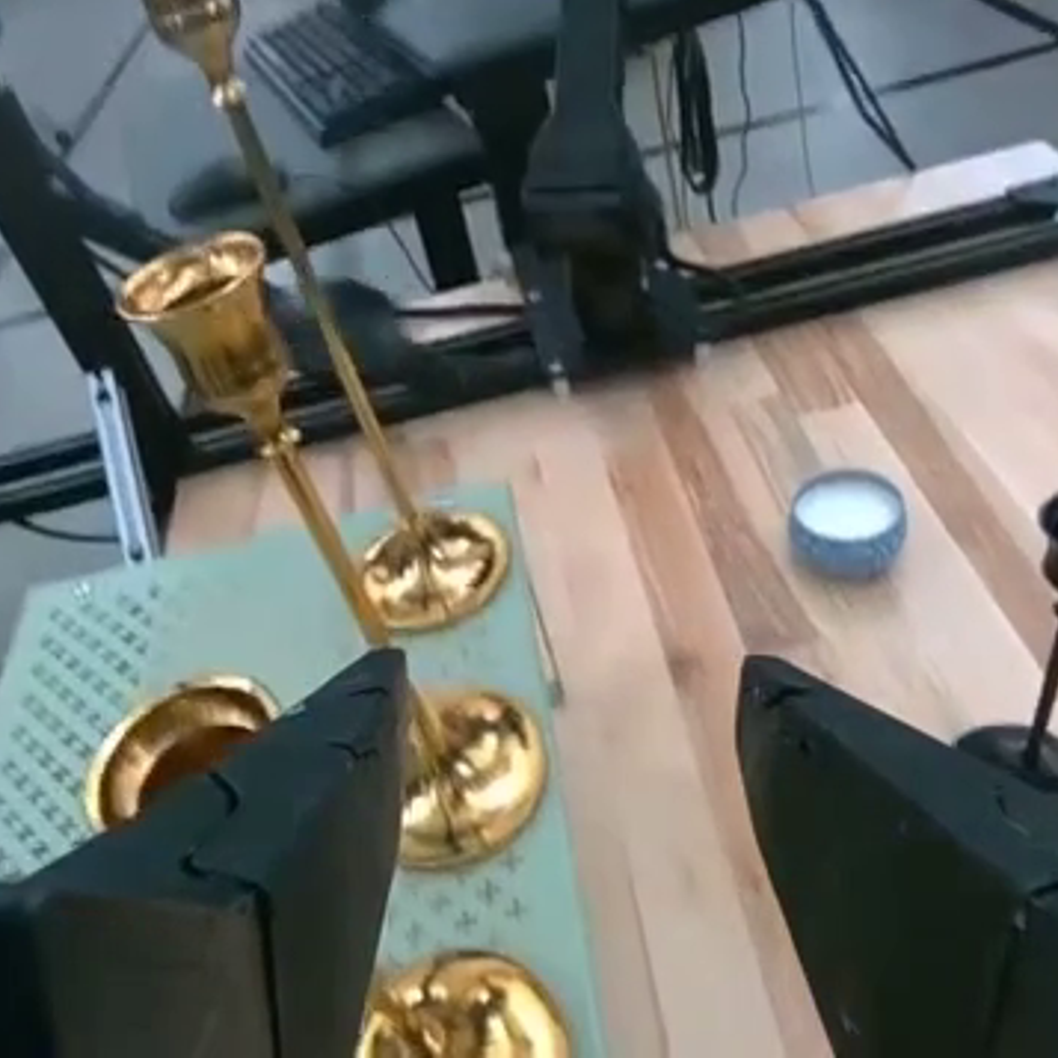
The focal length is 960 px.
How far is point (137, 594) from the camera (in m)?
0.426
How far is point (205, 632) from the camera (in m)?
0.400
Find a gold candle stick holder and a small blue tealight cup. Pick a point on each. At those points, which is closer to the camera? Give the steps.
Gold candle stick holder: at (434, 567), depth ≈ 37.8 cm
Small blue tealight cup: at (849, 505), depth ≈ 52.9 cm
Depths: 37.8 < 52.9
Answer: gold candle stick holder
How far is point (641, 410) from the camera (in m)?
0.685
